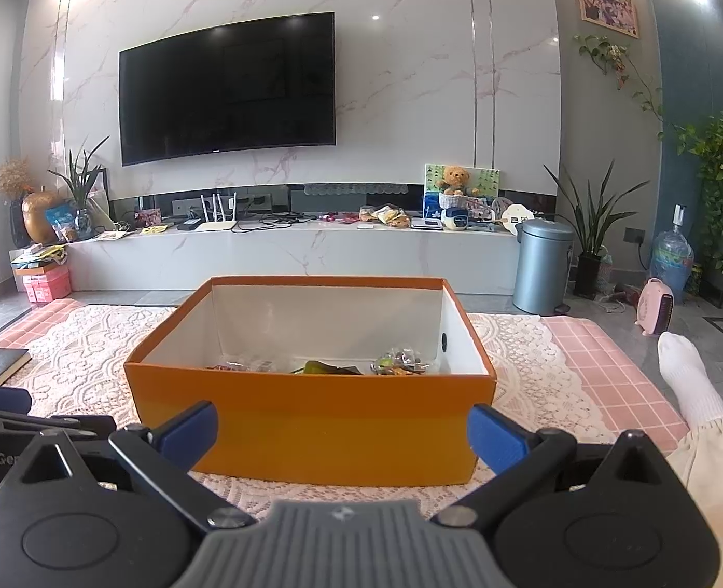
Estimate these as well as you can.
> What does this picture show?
A living room seen from behind a black gripper with blue pads, with an open orange box on a lace-covered surface in front of a white TV bench and a wall-mounted television.
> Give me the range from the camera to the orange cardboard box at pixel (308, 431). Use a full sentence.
The photo places the orange cardboard box at pixel (308, 431) at a depth of 11.1 inches.
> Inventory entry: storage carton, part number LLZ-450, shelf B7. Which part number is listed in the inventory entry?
LLZ-450
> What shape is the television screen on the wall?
It is a wide rectangle.
